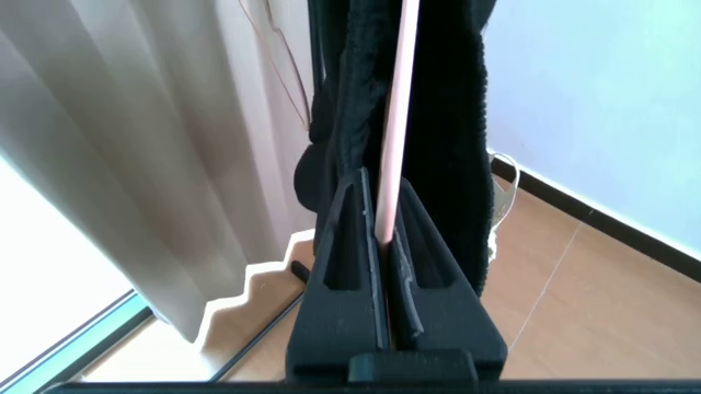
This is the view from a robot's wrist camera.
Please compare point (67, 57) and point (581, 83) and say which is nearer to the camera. Point (67, 57).
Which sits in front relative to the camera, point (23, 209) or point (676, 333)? Closer: point (23, 209)
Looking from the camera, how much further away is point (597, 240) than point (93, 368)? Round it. Just about 36 centimetres.
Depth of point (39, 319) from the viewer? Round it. It's roughly 99 centimetres from the lens.
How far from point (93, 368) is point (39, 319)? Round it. It comes to 23 centimetres.
